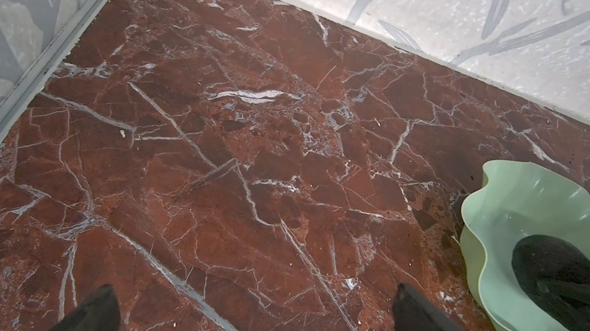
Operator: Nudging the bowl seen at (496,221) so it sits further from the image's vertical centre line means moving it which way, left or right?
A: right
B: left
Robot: A
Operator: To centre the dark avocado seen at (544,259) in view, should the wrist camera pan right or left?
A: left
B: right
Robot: B
